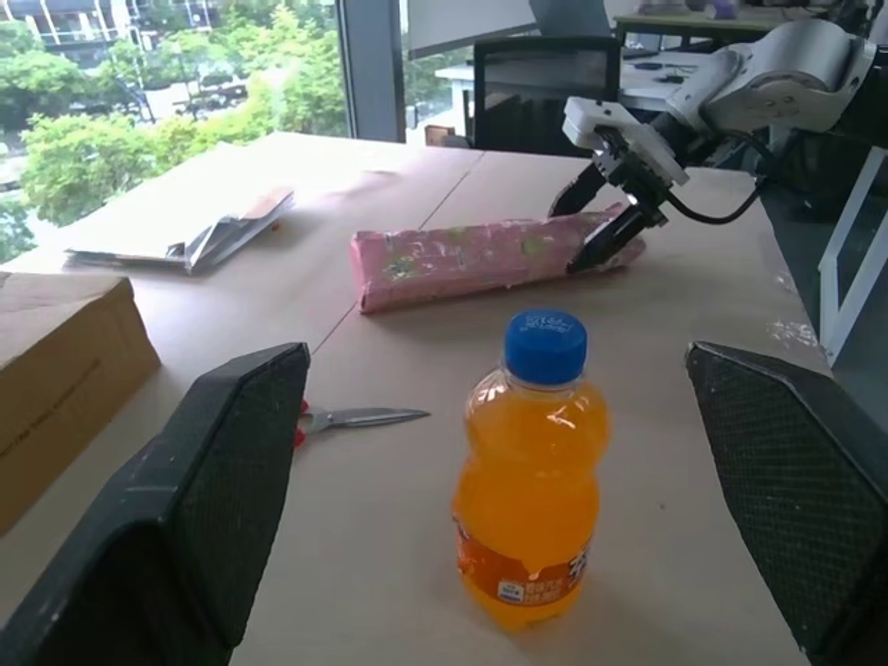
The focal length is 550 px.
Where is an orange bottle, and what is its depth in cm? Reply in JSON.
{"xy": [529, 471], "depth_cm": 19.0}
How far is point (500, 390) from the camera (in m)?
0.192
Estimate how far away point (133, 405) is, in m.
0.386
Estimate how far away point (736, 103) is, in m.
0.386
